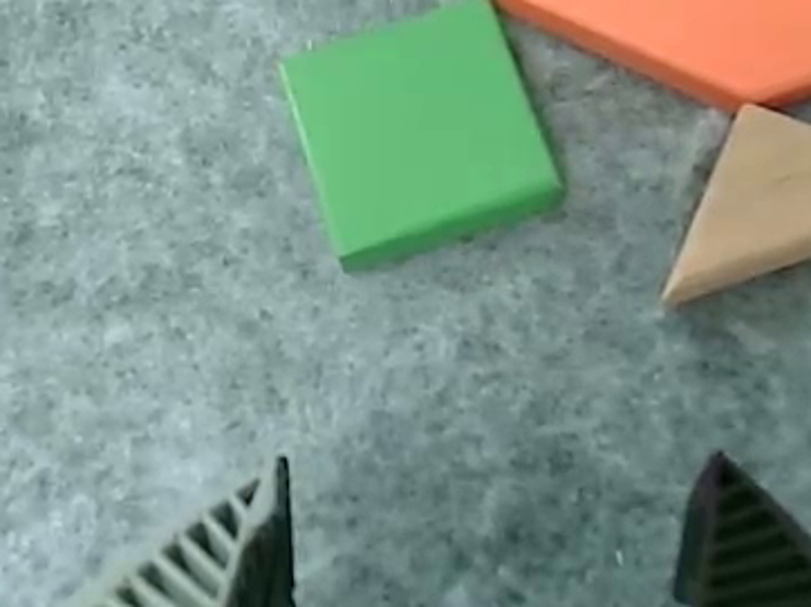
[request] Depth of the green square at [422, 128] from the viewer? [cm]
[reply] The green square at [422, 128] sits about 14.4 centimetres away.
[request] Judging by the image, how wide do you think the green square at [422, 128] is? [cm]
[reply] It's about 3.2 centimetres across.
